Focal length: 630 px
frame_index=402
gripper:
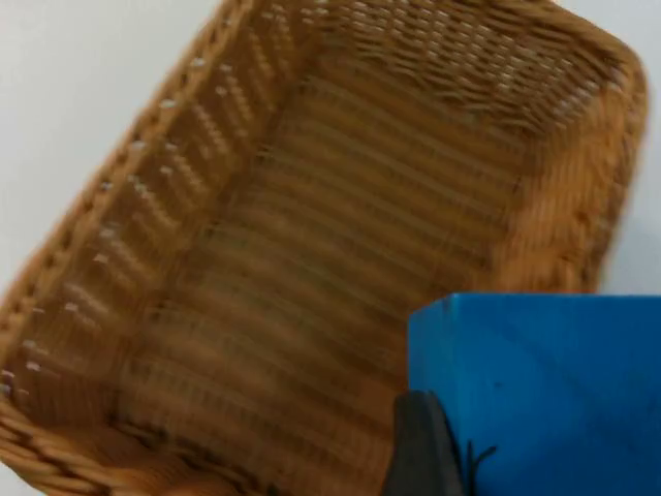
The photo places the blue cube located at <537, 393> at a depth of 0.102 m.
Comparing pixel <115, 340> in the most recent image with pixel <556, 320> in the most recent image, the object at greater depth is pixel <115, 340> in the most recent image.
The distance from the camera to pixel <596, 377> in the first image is 0.102 m.
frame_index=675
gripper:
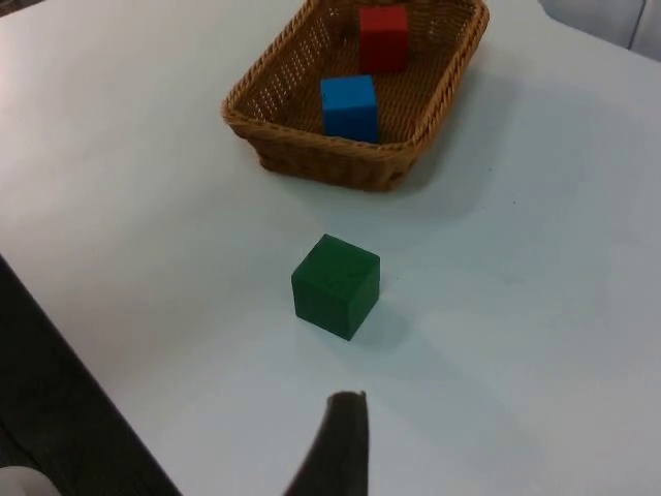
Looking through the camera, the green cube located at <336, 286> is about 0.449 m away.
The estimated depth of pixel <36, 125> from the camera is 0.672 m.
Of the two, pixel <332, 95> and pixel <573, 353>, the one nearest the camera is pixel <573, 353>.
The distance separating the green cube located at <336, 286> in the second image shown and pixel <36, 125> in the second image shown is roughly 0.418 m.
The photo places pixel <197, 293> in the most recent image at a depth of 0.511 m.
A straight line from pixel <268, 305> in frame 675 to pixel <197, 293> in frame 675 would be 0.059 m long.
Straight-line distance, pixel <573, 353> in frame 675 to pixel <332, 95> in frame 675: 0.304 m.
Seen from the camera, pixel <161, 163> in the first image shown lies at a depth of 0.263 m.
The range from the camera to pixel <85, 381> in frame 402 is 0.252 m.
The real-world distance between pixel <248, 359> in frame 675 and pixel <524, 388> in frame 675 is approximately 0.199 m.
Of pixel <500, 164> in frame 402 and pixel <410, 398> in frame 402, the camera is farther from pixel <500, 164> in frame 402.
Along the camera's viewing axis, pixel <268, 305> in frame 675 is 0.501 m out.
